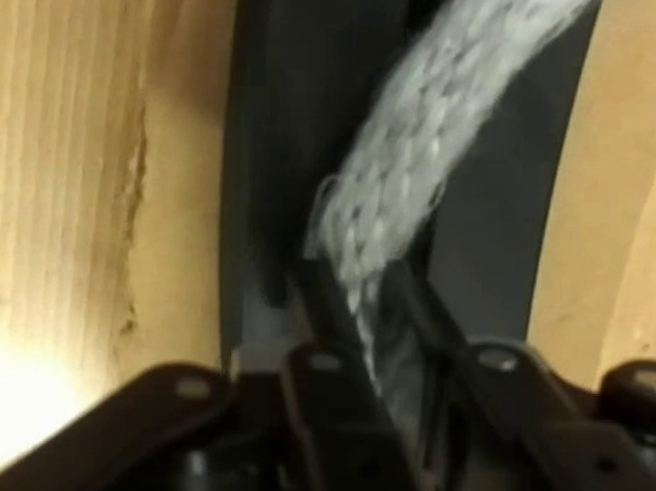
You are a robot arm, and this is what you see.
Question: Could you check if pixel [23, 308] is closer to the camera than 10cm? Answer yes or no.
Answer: no

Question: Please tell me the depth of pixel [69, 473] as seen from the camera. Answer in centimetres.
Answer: 9.7cm

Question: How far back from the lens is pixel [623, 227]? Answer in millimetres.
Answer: 221mm

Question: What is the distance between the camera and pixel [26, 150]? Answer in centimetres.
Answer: 21.4cm

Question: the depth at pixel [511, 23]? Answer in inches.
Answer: 6.2in

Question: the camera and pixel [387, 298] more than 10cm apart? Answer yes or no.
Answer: yes

